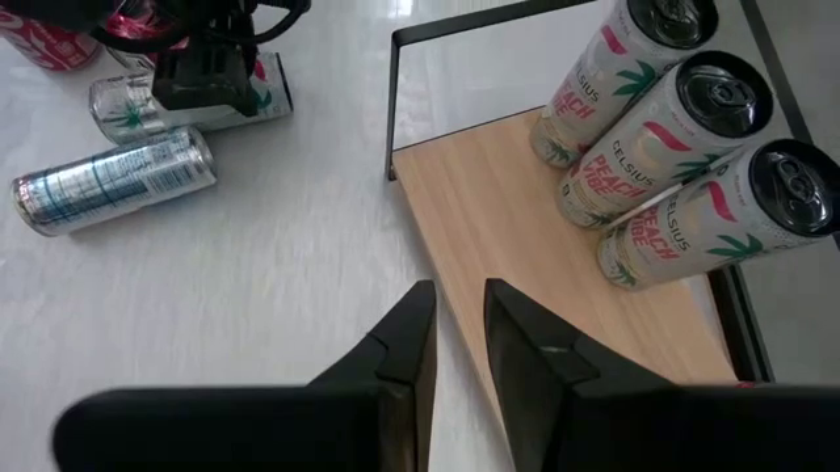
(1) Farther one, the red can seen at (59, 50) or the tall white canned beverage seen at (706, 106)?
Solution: The red can
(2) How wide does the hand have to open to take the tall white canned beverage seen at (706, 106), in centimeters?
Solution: 5.4 centimeters
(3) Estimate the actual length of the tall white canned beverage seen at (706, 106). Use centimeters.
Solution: 15.8 centimeters
